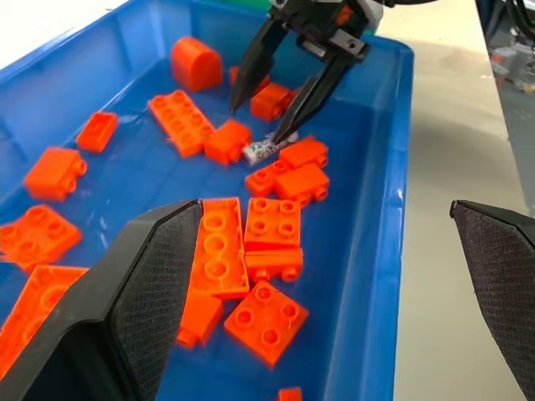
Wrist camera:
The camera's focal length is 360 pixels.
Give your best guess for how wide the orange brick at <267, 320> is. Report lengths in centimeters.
Probably around 3.0 centimeters.
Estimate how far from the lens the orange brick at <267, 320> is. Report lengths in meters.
Approximately 0.172 meters.
